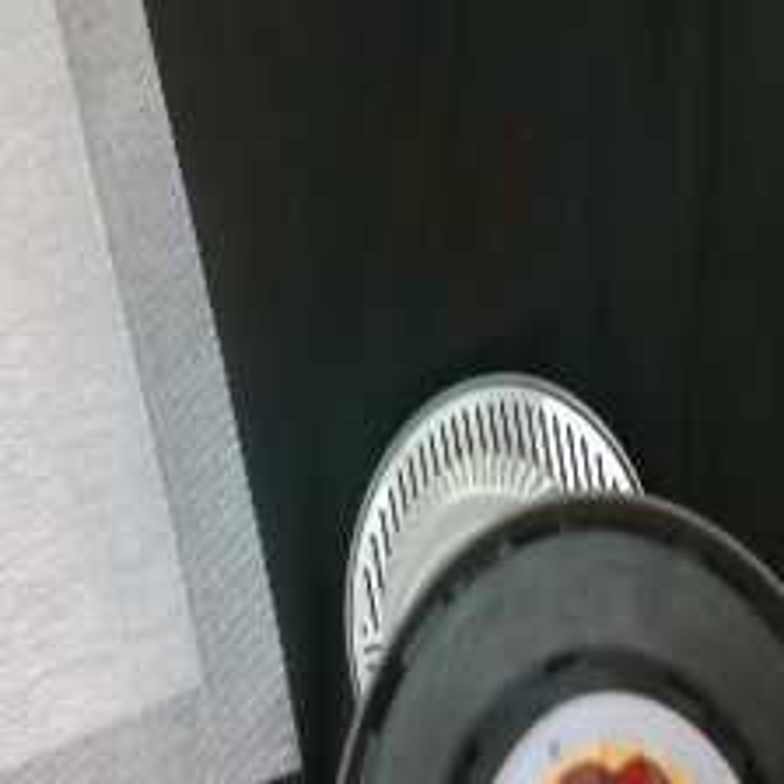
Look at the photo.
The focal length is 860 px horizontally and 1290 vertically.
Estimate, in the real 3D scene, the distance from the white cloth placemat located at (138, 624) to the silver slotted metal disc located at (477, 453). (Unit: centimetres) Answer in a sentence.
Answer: I'd say 18 centimetres.
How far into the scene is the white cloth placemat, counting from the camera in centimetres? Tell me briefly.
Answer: 43 centimetres, roughly.
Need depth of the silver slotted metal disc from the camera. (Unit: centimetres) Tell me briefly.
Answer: 40 centimetres or so.
